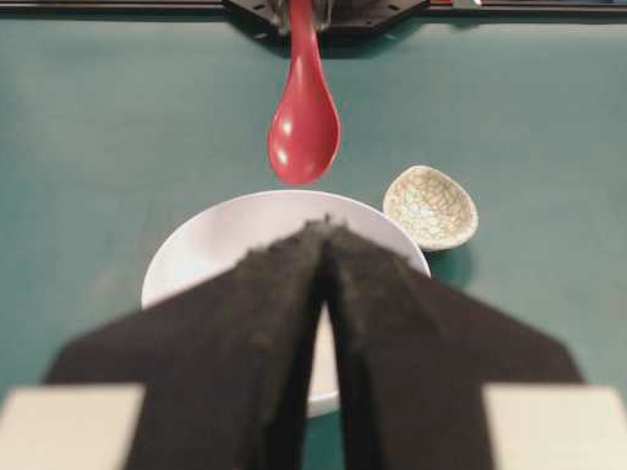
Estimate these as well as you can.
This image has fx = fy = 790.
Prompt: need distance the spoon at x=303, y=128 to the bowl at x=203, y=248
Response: 229 millimeters

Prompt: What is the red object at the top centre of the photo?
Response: It is a red spoon.

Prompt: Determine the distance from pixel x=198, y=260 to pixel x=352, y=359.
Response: 406 millimeters

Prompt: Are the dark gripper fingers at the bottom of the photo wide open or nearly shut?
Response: Nearly shut

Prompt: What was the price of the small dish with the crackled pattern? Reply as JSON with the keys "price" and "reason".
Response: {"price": null, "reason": "The photo can't show what the dish cost."}

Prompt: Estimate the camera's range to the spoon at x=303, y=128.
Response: 256 millimeters

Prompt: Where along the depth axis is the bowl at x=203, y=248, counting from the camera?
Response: 472 millimeters

